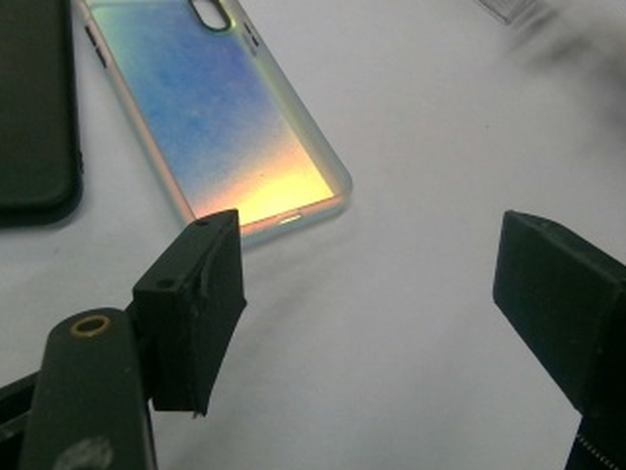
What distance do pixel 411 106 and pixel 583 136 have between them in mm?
141

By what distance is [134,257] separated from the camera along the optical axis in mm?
149

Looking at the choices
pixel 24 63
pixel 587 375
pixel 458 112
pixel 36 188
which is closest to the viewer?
pixel 587 375

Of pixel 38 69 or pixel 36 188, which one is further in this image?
pixel 38 69

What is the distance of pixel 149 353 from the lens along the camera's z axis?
72 mm

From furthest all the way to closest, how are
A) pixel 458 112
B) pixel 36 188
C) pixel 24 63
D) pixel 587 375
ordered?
pixel 458 112 > pixel 24 63 > pixel 36 188 > pixel 587 375

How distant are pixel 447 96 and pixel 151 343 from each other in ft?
0.774

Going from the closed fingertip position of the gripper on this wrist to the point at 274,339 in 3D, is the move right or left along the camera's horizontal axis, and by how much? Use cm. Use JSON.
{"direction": "left", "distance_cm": 2.7}

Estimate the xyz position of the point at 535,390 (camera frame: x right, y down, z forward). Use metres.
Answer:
(0.094, 0.066, 0.176)

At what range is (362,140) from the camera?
0.213 m

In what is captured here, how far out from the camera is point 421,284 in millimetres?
183

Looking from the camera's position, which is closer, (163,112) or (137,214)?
(137,214)

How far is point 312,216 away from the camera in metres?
0.181

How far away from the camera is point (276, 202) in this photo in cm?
17.9

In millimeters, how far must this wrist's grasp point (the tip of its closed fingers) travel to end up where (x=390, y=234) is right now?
82

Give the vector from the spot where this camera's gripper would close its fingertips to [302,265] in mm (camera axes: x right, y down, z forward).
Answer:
(-18, 10, 57)

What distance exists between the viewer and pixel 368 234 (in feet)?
0.612

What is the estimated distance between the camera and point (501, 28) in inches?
12.64

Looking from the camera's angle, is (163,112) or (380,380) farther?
(163,112)

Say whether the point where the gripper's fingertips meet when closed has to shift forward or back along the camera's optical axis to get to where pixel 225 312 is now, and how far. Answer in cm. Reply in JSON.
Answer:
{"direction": "back", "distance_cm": 1.9}

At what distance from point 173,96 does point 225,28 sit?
5.8cm

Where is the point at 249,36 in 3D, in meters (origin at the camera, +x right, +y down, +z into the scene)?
(-0.033, -0.104, 0.222)

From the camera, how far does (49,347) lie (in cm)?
6.6

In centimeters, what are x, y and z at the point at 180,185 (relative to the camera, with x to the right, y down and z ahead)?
(-5.2, -2.0, 16.8)

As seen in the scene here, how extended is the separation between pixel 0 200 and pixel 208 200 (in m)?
0.066

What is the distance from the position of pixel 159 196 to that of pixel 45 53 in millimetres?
71

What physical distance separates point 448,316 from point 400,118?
111 mm
